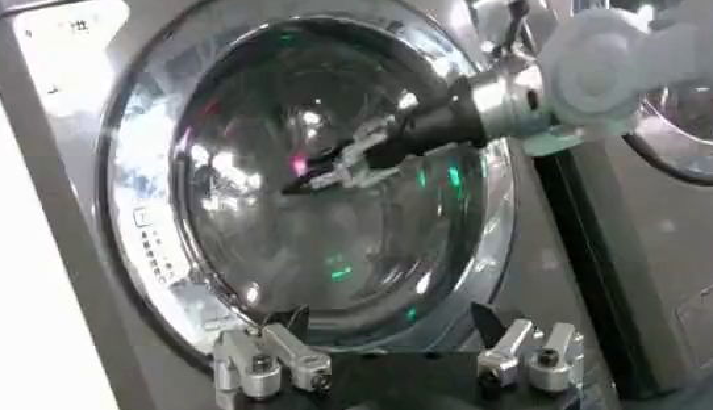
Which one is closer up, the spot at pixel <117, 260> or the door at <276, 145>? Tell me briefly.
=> Going with the spot at pixel <117, 260>.
